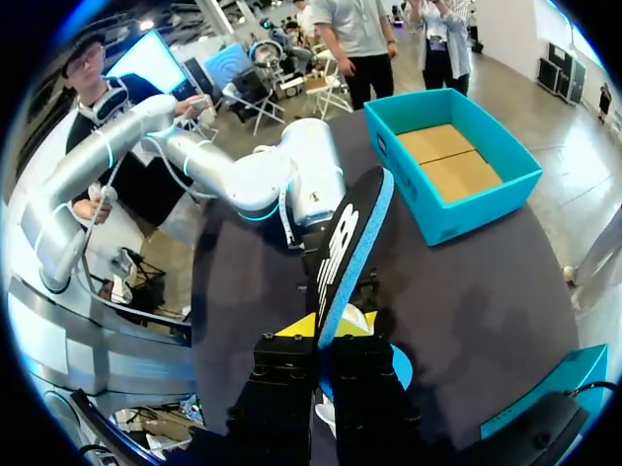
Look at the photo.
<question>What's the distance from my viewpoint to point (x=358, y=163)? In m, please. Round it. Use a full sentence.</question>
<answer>Seen from the camera, point (x=358, y=163) lies at a depth of 0.55 m.</answer>
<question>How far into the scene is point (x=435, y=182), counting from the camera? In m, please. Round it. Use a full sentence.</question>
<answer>Relative to the camera, point (x=435, y=182) sits at a depth of 0.43 m.</answer>
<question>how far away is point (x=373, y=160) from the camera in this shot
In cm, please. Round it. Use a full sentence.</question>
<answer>Point (x=373, y=160) appears at a camera distance of 53 cm.</answer>
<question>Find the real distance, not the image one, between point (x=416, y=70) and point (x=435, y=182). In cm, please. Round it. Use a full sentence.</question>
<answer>The vector from point (x=416, y=70) to point (x=435, y=182) has a length of 350 cm.</answer>
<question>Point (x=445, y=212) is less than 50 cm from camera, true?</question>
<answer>Yes</answer>
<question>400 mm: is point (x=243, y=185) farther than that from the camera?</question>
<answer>No</answer>
